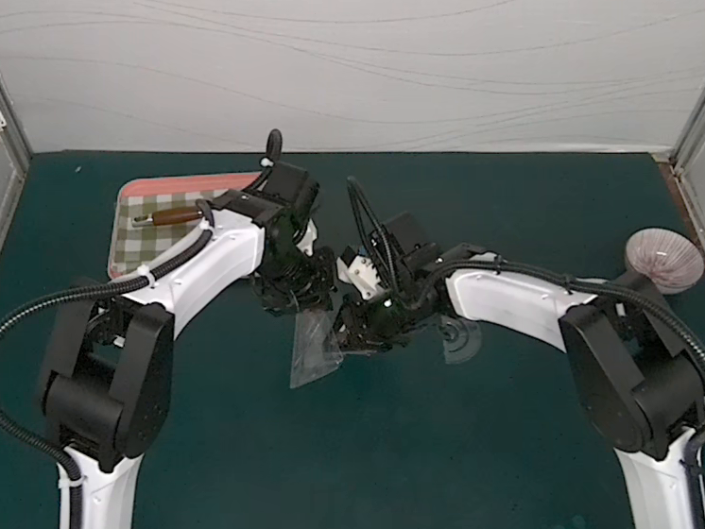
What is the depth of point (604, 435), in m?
0.59
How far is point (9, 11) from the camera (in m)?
1.03
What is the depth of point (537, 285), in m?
0.65
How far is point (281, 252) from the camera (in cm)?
75.1
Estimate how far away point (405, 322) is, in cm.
85.8
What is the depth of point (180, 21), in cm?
105.9
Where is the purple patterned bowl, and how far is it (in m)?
(671, 263), 1.065 m
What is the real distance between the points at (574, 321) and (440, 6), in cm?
61.7
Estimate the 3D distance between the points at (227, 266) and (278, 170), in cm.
19.1
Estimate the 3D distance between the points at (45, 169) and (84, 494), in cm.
77.9
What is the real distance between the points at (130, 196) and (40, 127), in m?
0.21
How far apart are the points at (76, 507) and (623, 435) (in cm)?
45.6
